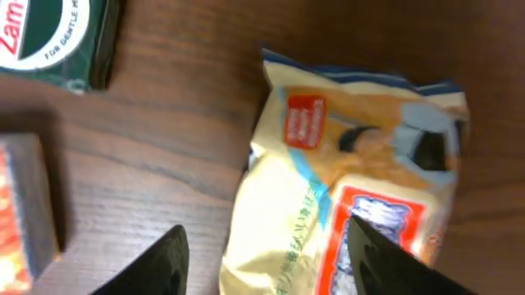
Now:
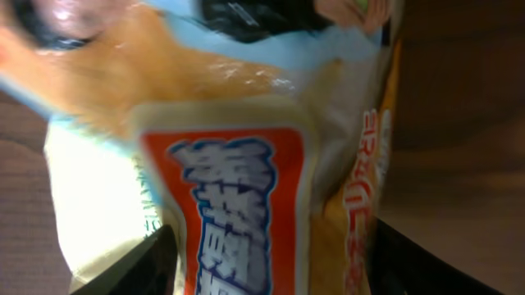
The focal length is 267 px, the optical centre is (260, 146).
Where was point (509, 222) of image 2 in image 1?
[449, 251]
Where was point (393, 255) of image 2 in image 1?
on the gripper
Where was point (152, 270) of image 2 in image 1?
on the gripper
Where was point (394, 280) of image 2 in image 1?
on the gripper
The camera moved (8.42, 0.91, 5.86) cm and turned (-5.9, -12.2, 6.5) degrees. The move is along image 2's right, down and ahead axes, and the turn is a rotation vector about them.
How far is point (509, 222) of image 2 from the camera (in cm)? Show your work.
In image 1: (449, 251)
Lens distortion: small
Corrected for the turn = (449, 251) rotated by (5.9, 12.2, -6.5) degrees = (554, 209)
Parallax in x = 554 - 509 = 45 px
Pixels from centre = 554 - 260 = 294 px
Depth = (focal length * move right - pixels from centre * move ahead) / parallax = (267 * 8.42 - 294 * 5.86) / 45 = (2248.14 - 1722.84) / 45 = 525.3 / 45 = 11.7 cm
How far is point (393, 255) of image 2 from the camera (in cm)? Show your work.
In image 1: it moves with the camera, so can't triangulate
Estimated depth: about 7.3 cm
